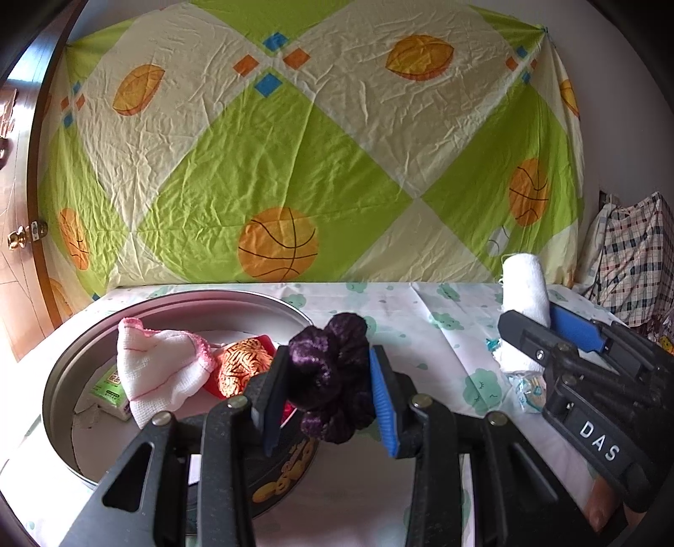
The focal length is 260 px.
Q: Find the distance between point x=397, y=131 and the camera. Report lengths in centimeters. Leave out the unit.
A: 37
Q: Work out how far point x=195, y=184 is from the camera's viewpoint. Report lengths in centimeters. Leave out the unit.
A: 39
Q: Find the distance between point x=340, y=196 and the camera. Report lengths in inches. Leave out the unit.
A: 16
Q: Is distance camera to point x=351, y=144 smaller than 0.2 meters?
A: nope
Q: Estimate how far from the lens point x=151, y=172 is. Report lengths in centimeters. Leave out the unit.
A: 37
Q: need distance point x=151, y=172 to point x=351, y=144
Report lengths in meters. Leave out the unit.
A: 0.38
